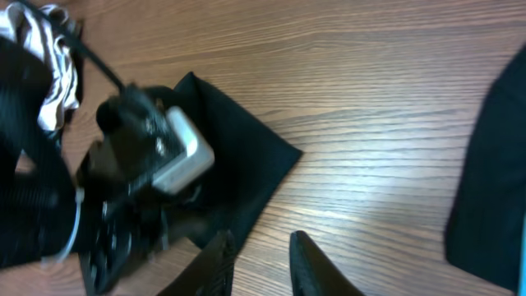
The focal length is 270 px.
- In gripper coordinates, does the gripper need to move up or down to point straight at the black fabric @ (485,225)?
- down
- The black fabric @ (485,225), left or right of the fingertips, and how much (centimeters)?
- right 20.1 centimeters
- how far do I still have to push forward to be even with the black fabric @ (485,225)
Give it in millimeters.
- around 116 millimeters
